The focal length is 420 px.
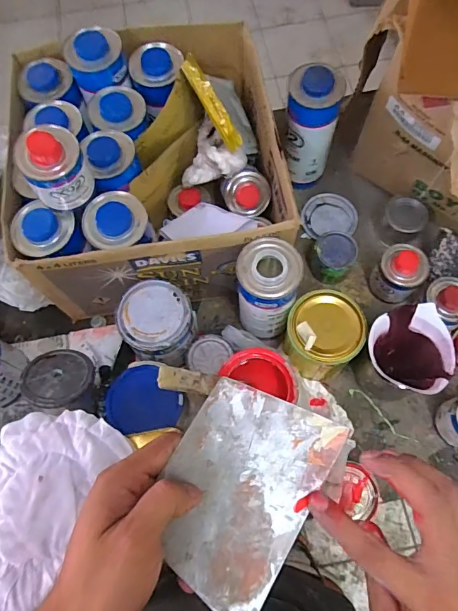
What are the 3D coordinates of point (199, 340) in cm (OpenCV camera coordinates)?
(-4.6, 5.5, 64.6)

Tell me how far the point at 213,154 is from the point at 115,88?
167mm

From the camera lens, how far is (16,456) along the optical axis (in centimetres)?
38.9

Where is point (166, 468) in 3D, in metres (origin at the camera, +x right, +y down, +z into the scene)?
(-0.041, 0.108, 0.276)

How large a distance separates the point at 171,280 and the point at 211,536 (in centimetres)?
40.8

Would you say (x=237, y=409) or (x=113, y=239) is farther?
(x=113, y=239)

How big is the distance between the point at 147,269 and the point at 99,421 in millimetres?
245

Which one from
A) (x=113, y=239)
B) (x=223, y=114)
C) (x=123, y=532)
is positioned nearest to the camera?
(x=123, y=532)

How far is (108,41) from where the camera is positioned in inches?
24.23

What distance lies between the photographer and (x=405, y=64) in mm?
502

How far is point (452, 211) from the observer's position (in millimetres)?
703

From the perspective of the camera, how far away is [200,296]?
71.9cm

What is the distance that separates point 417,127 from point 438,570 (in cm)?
58.7

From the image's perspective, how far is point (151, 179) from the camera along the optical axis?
2.036ft

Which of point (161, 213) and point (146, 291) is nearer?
point (146, 291)

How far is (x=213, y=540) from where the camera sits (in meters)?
0.269

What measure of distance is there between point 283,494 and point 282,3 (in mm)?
2471

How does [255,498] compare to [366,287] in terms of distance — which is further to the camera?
[366,287]

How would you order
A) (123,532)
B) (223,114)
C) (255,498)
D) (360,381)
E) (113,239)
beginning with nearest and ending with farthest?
(123,532) < (255,498) < (113,239) < (223,114) < (360,381)

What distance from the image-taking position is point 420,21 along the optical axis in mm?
449

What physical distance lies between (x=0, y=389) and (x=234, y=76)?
2.117ft

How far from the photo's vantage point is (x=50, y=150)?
0.488 meters

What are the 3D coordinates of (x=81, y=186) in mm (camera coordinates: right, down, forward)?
(-181, -145, 515)
